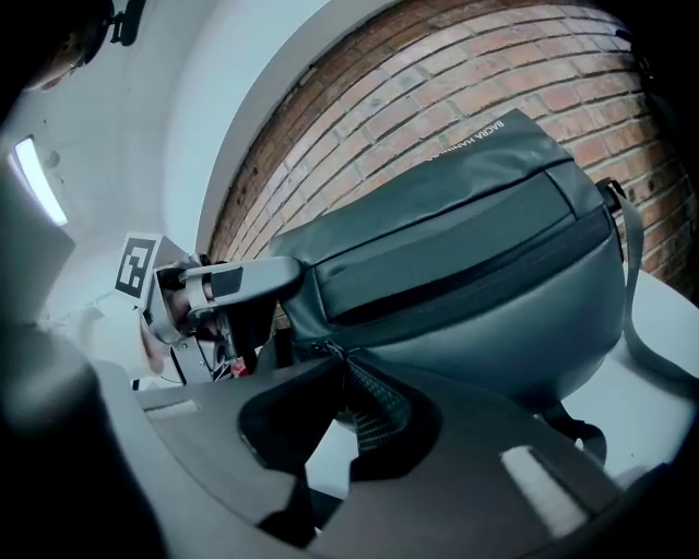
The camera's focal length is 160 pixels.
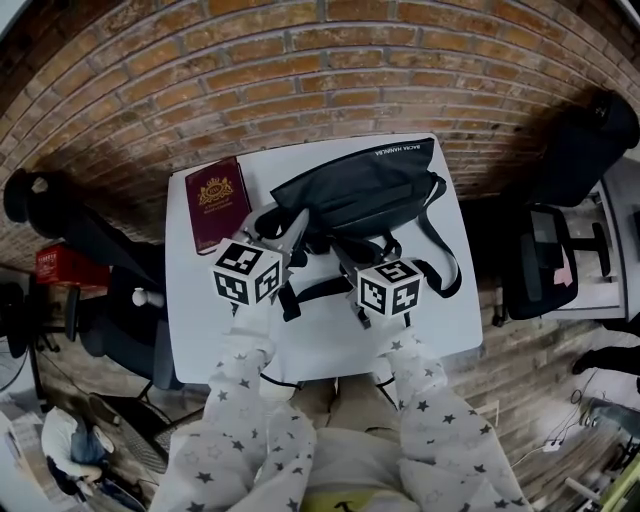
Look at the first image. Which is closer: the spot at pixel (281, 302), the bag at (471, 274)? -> The bag at (471, 274).
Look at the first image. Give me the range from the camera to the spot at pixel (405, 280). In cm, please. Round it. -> Around 10 cm.
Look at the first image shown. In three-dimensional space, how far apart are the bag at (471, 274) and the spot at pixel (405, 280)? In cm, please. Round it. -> Around 5 cm.
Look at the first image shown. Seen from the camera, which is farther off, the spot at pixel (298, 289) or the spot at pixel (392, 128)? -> The spot at pixel (392, 128).
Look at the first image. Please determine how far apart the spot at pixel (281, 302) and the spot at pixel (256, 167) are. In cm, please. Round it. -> Around 62 cm.
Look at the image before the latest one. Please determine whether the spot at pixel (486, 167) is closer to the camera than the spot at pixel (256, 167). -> Yes.
